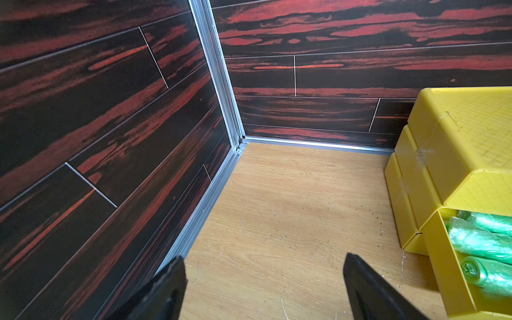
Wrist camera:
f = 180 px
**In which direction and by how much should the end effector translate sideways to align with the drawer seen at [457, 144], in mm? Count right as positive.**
259

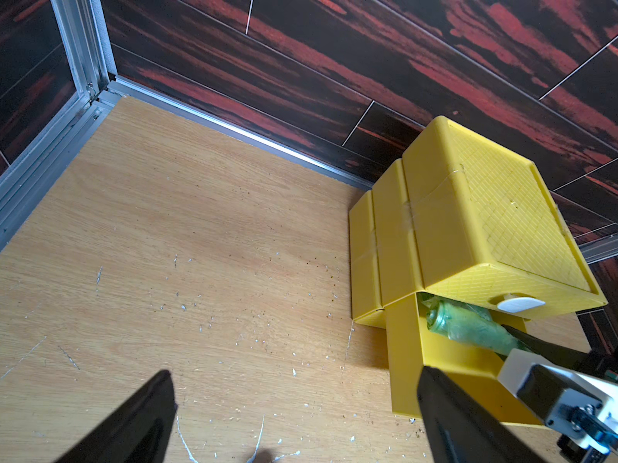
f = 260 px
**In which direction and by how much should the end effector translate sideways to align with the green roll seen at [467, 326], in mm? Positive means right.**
212

